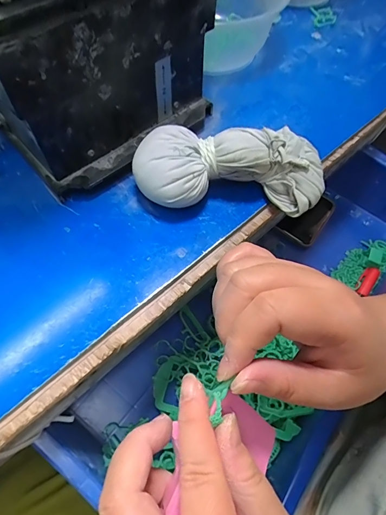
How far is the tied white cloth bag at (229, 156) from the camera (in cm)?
25.3
